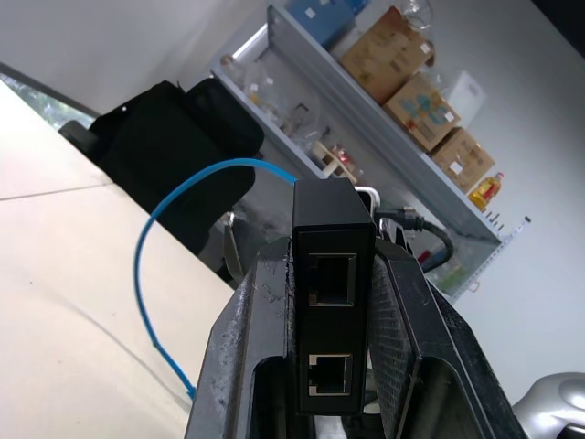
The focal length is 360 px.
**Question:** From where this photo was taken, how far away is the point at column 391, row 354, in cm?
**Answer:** 7.0 cm.

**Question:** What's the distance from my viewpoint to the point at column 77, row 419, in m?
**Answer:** 0.228 m.

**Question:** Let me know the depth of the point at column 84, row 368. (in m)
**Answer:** 0.266 m.

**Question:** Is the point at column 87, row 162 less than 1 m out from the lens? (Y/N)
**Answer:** Y.

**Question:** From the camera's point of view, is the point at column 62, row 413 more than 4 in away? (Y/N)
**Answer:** Y.

